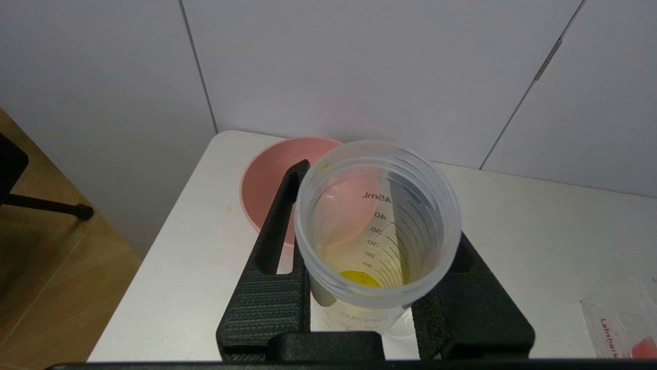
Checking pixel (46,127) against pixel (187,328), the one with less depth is pixel (187,328).
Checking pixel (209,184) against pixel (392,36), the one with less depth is pixel (392,36).
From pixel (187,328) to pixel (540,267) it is 41cm.
